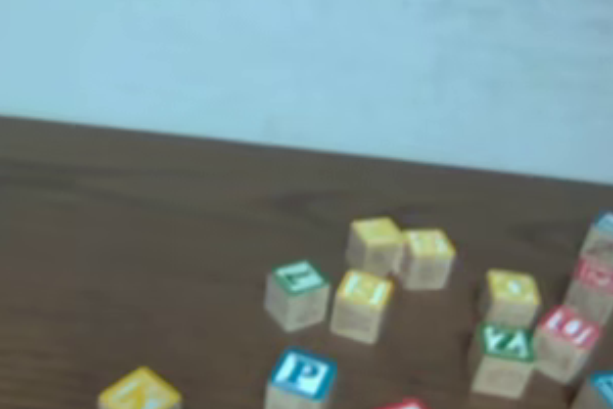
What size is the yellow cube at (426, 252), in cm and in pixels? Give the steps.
Physical size ≈ 4.2 cm
Endpoints: (426, 230), (426, 289)
Size in pixels = 289 - 230 = 59 px
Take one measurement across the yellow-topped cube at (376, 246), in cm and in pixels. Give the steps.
Physical size ≈ 3.7 cm
Endpoints: (348, 246), (401, 246)
Size in pixels = 401 - 348 = 53 px
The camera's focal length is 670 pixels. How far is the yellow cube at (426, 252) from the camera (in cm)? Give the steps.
Distance = focal length * physical size / size in pixels = 670 * 4.2 / 59 = 47.7 cm
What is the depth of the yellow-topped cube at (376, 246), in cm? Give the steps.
Distance = focal length * physical size / size in pixels = 670 * 3.7 / 53 = 46.8 cm
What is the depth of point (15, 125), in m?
0.62
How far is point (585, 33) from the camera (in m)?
0.55
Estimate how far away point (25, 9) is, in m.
0.58
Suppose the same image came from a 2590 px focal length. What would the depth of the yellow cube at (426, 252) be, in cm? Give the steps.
Distance = focal length * physical size / size in pixels = 2590 * 4.2 / 59 = 184.4 cm
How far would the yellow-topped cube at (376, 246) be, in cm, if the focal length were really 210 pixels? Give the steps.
Distance = focal length * physical size / size in pixels = 210 * 3.7 / 53 = 14.7 cm
